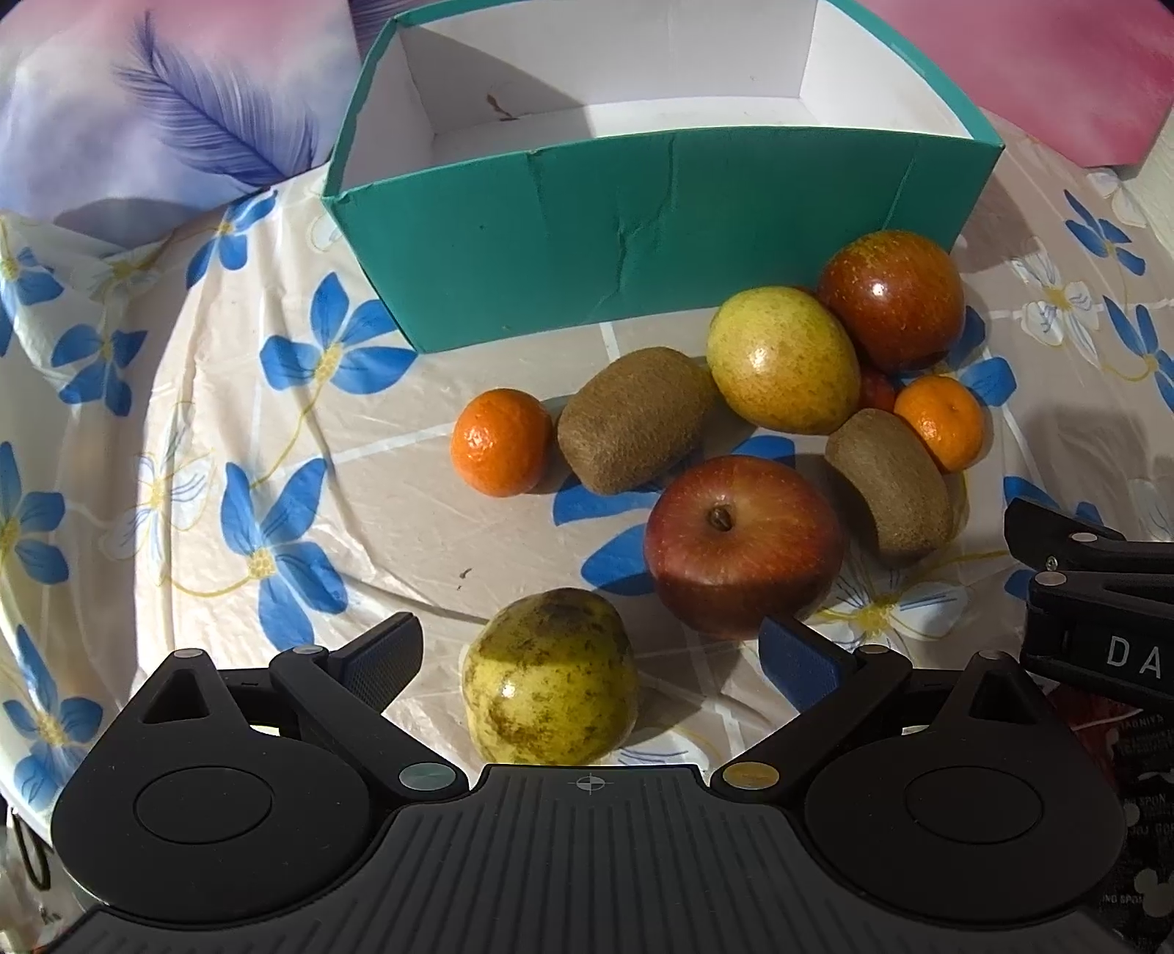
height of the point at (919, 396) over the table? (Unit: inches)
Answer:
around 1.1 inches
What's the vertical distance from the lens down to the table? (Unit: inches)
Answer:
around 8.6 inches
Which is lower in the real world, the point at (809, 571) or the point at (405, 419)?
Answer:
the point at (405, 419)
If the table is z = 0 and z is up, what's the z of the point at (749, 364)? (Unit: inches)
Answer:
around 1.7 inches
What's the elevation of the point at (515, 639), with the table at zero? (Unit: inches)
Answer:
around 2.1 inches
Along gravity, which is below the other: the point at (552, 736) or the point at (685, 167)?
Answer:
the point at (552, 736)
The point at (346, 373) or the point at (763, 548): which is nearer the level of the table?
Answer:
the point at (346, 373)
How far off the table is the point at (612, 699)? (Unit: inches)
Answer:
around 1.9 inches
